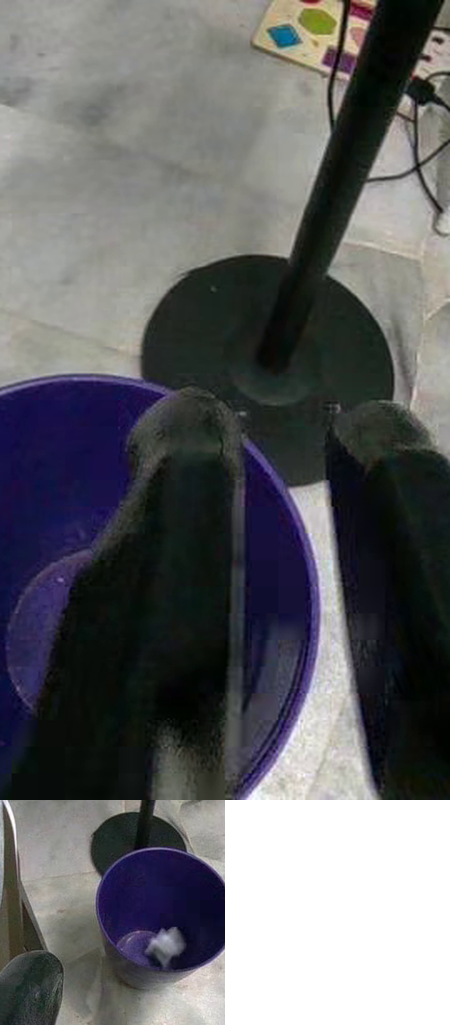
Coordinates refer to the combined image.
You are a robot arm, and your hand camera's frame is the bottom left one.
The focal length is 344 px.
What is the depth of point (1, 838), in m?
0.249
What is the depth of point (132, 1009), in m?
0.836
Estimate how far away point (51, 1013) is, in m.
0.092
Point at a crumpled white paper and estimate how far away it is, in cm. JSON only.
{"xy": [164, 945], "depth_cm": 85.0}
